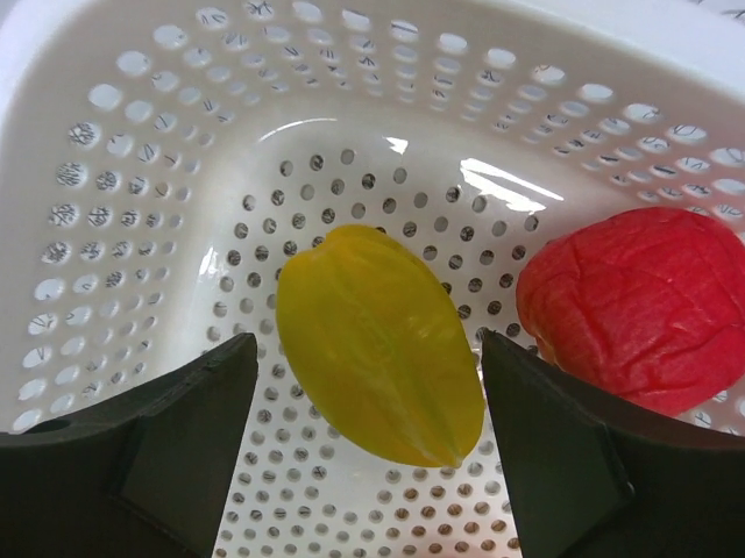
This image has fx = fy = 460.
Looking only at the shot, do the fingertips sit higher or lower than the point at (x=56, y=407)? Higher
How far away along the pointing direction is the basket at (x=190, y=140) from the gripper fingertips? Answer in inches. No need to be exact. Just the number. 2
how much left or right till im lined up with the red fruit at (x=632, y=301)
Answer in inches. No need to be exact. 3 right
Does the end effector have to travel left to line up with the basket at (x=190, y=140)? Yep
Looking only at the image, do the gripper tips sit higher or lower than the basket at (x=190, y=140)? Lower
